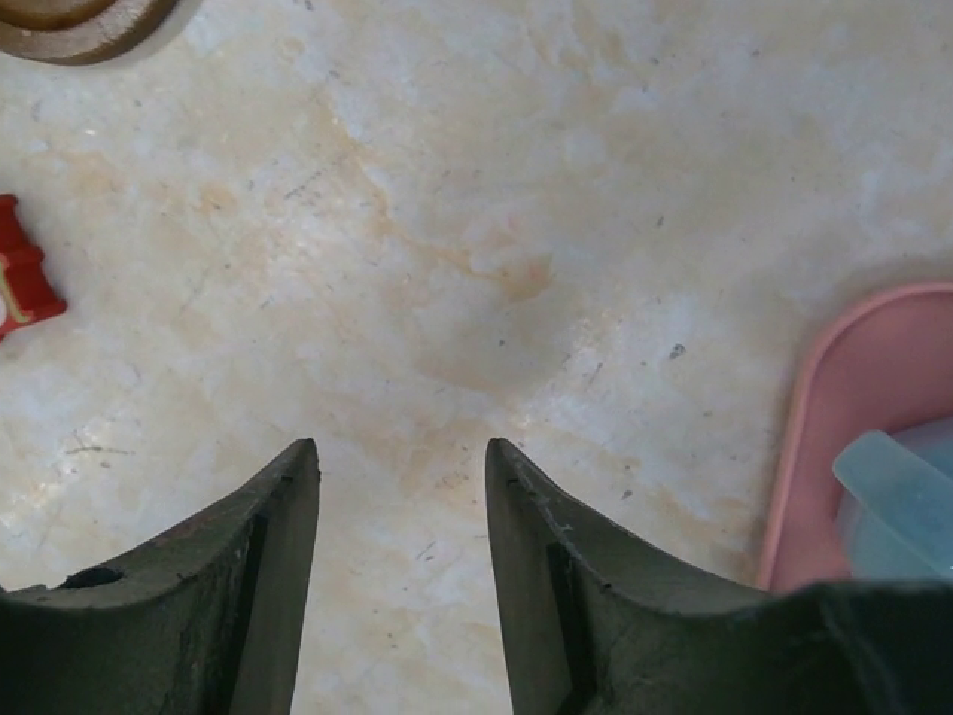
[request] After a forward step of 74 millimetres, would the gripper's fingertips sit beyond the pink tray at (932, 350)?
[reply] Yes
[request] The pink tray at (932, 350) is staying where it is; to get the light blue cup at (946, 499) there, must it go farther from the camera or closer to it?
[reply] farther
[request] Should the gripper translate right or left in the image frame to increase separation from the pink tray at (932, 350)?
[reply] left
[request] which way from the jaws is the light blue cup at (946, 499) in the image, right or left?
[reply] right
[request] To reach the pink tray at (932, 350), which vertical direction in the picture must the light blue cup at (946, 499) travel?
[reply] up
